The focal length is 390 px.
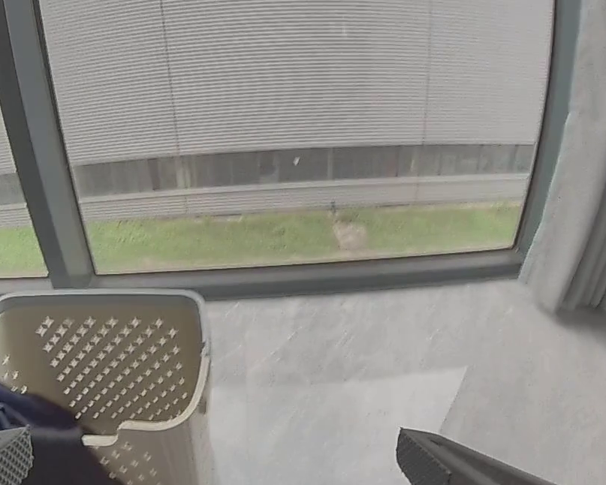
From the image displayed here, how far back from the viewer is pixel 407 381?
0.888 metres

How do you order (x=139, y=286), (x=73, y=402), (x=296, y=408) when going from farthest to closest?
(x=139, y=286) > (x=296, y=408) > (x=73, y=402)

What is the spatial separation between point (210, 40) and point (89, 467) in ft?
2.973

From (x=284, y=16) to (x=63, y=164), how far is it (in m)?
0.695

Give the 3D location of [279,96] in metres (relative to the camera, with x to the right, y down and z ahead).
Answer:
(-0.050, -0.372, 0.965)

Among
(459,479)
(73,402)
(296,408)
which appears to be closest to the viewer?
(459,479)

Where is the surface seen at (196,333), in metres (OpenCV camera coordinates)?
(-0.161, 0.143, 0.579)

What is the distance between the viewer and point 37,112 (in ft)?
2.472

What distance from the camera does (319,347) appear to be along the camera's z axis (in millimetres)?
978

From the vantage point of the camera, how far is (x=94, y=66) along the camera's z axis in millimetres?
821

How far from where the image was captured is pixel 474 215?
1.272 meters

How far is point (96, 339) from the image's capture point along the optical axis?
588mm

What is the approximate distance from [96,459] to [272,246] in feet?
2.801

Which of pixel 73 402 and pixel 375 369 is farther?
pixel 375 369

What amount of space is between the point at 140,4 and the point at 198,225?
61.7 centimetres

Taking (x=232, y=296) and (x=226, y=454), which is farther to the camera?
(x=232, y=296)

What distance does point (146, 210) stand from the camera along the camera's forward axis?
1.039 m

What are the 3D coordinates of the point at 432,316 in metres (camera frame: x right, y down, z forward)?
(0.369, 0.206, 1.107)

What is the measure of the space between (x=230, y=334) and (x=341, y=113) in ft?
2.136

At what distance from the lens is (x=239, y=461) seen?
681mm

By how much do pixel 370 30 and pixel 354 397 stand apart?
2.869 ft

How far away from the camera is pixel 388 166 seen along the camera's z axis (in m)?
1.126
